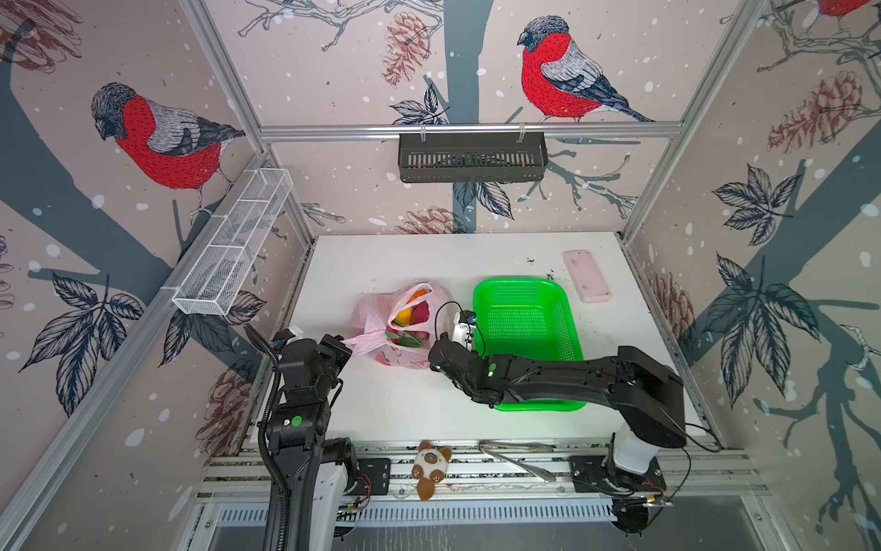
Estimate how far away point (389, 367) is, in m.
0.882
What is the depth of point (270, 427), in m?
0.524
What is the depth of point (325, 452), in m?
0.657
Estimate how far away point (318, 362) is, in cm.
58.3
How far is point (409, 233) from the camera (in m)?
1.293
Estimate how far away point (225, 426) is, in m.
0.826
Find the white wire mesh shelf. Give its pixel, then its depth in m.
(225, 253), 0.779 m
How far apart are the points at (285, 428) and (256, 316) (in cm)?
56.6
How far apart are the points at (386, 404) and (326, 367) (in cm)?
30.1
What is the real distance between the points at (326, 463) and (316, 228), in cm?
86.1
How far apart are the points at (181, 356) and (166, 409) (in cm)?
10.3
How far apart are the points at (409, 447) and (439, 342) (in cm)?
33.8
